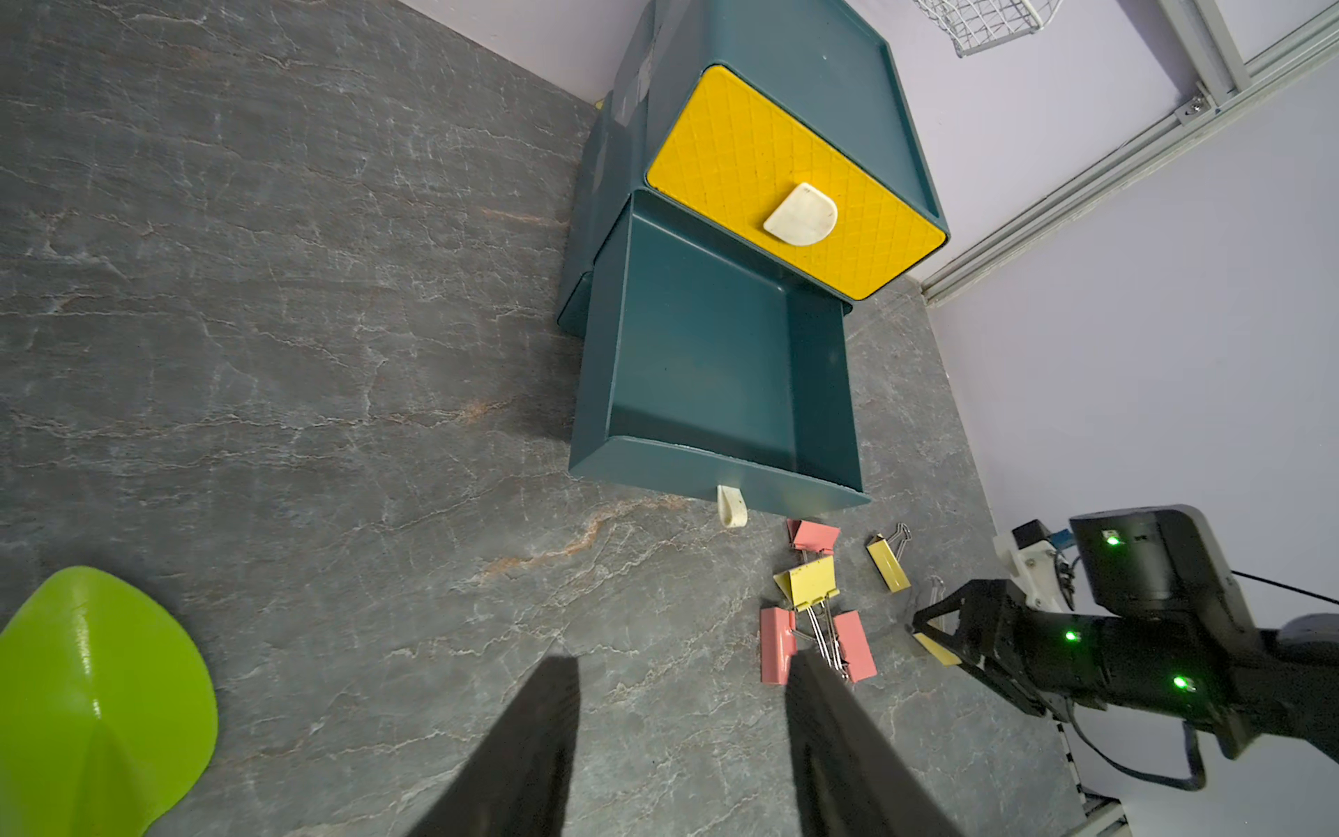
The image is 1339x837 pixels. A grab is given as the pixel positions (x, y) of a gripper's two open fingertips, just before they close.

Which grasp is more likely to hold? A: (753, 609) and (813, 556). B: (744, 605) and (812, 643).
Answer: A

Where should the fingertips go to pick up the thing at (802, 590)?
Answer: [[773, 559], [818, 649]]

